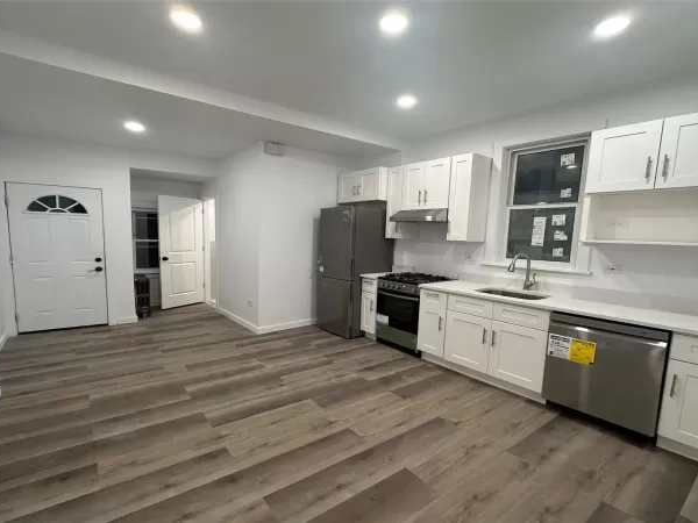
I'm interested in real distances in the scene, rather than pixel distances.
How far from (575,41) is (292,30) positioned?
6.22 feet

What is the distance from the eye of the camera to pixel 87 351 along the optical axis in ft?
12.2

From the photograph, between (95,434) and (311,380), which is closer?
(95,434)

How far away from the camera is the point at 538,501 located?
68.8 inches

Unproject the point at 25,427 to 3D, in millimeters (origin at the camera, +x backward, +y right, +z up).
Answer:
(-2294, -2276, -1167)

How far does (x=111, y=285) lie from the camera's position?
476cm

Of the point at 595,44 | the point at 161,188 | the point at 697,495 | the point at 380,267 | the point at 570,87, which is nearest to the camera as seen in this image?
the point at 697,495

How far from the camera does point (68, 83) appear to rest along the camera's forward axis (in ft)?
8.67

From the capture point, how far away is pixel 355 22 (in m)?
2.02

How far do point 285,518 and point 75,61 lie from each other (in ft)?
11.1

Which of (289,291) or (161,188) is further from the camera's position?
(161,188)

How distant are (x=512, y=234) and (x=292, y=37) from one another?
2926 millimetres

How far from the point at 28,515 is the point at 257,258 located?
122 inches

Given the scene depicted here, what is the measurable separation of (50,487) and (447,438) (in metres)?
2.38

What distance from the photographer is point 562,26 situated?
199 cm

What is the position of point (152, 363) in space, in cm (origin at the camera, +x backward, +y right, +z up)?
(-344, -207, -108)

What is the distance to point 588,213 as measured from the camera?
2.76 meters

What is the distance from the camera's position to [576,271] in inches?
119

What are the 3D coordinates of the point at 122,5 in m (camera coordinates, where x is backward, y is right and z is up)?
(-1.93, -1.34, 1.53)

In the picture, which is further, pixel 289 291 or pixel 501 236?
pixel 289 291

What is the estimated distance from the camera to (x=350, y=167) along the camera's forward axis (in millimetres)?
5168

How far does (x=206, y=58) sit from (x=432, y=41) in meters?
1.70

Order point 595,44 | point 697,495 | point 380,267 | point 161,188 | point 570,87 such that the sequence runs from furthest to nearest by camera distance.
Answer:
1. point 161,188
2. point 380,267
3. point 570,87
4. point 595,44
5. point 697,495
